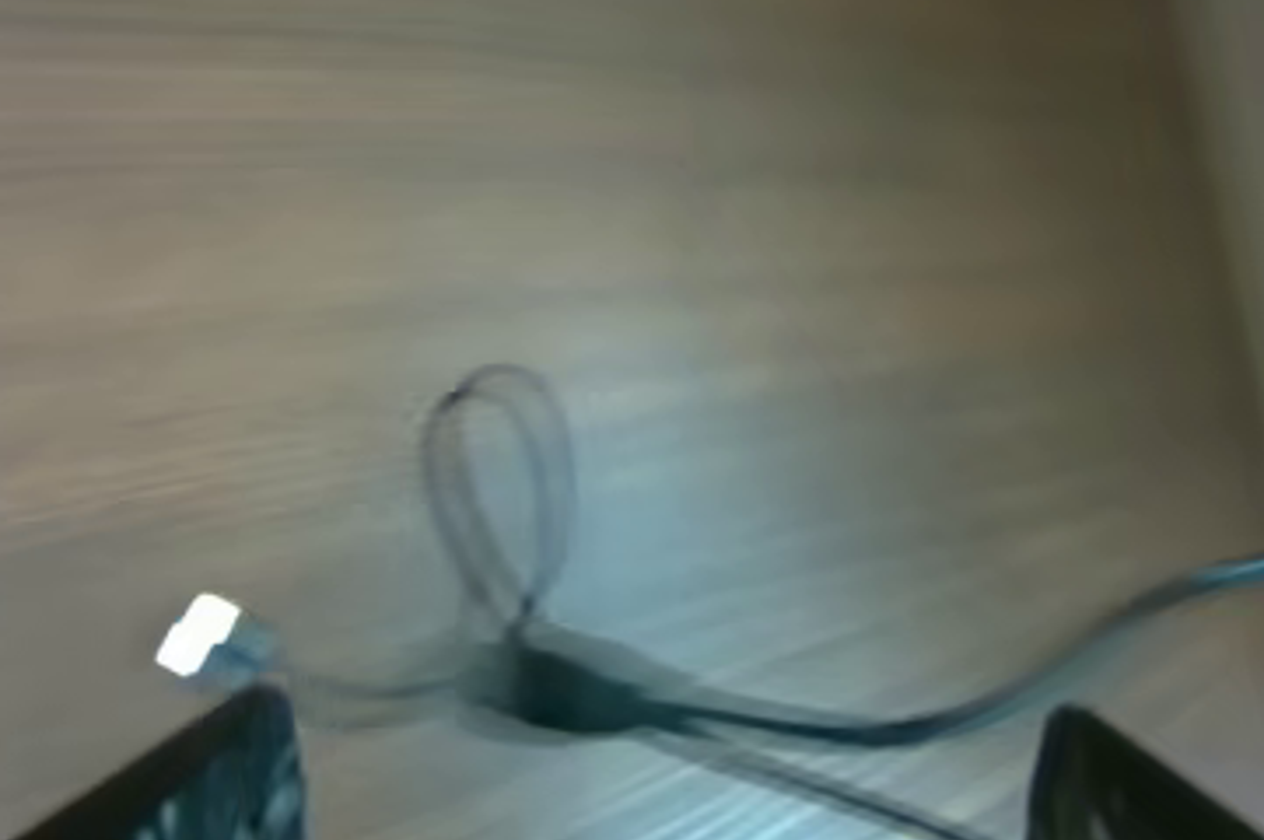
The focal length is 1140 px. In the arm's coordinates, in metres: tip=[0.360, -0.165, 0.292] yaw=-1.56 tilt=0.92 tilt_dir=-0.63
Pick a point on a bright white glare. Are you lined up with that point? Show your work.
Bright white glare: pixel (201, 631)
Going straight down, the gripper lands at: (33, 654)
Error right in the image ≈ 0.048 m
Error up in the image ≈ 0.007 m
Image right, in the arm's axes = (cos(yaw), sin(yaw)) = (cos(-1.56), sin(-1.56)) = (0.011, -1.000)
Image up, in the arm's axes = (-sin(yaw), cos(yaw)) = (1.000, 0.011)
Move = error right × image right + error up × image up = 0.048 × (0.011, -1.000) + 0.007 × (1.000, 0.011) = (0.008, -0.048) m
Target = tip + move = (0.360, -0.165) + (0.008, -0.048) = (0.368, -0.213) m
Length of the move = √(0.008² + (-0.048)²) = 0.049 m
Lined up (within 0.02 m)? 0.049 ≥ 0.02, so no
